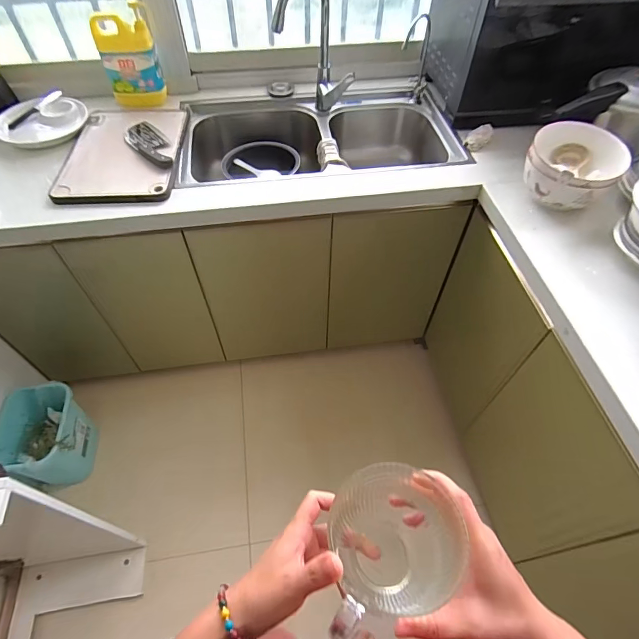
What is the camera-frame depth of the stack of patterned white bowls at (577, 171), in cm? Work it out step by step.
Edges: (524, 164), (630, 164)
True span across the line of sight ≈ 24.2 cm
Span in the image = 630 − 524 = 106 px
Focal length ≈ 410 px
Distance = focal length × true span ÷ span in the image = 410 × 24.2 ÷ 106 = 93.6 cm
